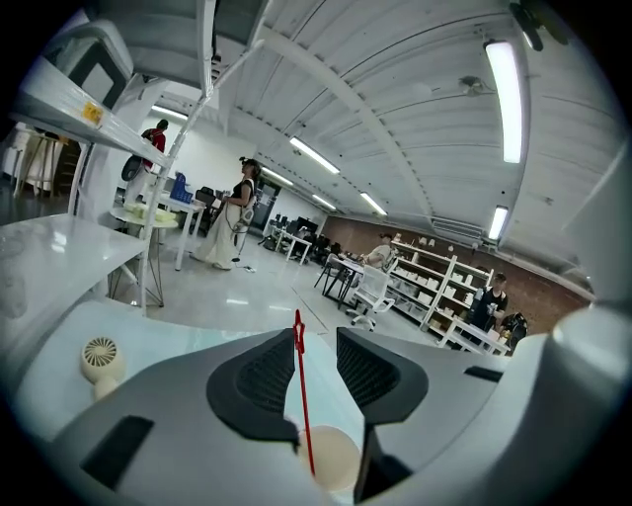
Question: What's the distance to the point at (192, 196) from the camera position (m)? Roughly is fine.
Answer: 1.4 m

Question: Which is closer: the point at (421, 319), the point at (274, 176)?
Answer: the point at (421, 319)

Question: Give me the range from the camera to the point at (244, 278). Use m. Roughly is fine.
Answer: 2.0 m

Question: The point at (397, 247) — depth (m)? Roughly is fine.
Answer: 4.3 m

